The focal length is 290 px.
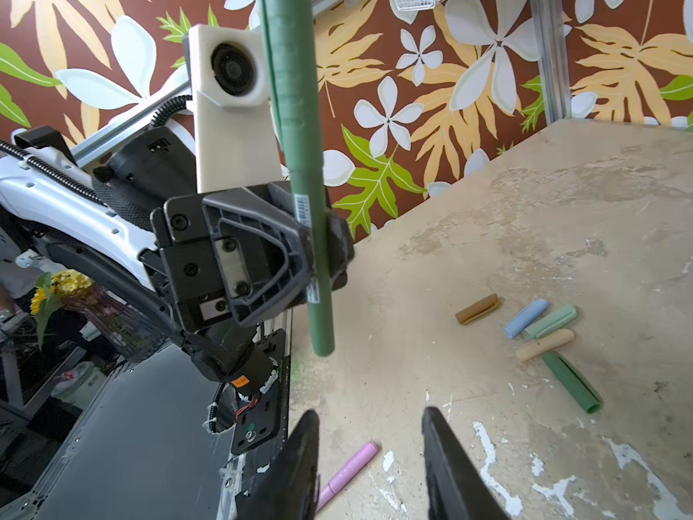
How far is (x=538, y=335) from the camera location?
29.7 cm

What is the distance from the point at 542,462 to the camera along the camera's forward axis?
23.1cm

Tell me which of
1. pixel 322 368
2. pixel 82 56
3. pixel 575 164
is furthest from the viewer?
pixel 82 56

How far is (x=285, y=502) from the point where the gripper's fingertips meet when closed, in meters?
0.035

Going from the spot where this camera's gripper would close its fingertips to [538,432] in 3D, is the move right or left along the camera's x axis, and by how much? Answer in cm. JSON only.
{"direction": "right", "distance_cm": 16.4}

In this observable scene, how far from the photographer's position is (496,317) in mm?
350

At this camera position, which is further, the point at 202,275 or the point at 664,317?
the point at 664,317

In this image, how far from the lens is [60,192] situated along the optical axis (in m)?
0.299

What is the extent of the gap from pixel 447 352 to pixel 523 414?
10.3 cm

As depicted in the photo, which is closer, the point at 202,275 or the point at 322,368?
the point at 202,275

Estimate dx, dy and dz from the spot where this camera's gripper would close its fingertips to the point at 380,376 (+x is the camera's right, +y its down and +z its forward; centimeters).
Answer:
(4.0, 9.2, 28.6)

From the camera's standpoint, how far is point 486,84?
0.619m

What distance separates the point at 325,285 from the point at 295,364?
40.3 cm

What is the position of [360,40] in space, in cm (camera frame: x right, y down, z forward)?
(2.7, -39.0, 55.2)

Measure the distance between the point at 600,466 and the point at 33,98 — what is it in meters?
0.884

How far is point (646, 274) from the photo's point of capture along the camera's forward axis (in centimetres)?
29.0

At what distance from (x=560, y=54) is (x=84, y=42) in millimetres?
880

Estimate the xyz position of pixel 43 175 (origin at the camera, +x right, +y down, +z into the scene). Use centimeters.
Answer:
(-29.0, -7.6, 30.4)

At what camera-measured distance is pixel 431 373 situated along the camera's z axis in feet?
1.127

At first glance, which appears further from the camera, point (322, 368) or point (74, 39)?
point (74, 39)

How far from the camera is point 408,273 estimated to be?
0.502 m

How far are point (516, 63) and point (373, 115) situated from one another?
0.331m

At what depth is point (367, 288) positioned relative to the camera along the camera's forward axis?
0.534m

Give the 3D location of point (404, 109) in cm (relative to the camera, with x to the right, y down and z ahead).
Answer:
(12.5, -30.1, 61.8)

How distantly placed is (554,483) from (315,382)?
11.74 inches

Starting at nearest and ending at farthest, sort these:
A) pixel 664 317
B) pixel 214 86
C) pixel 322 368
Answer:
pixel 214 86 → pixel 664 317 → pixel 322 368

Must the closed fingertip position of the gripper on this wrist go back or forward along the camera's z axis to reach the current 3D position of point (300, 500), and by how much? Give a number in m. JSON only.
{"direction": "back", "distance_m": 0.025}
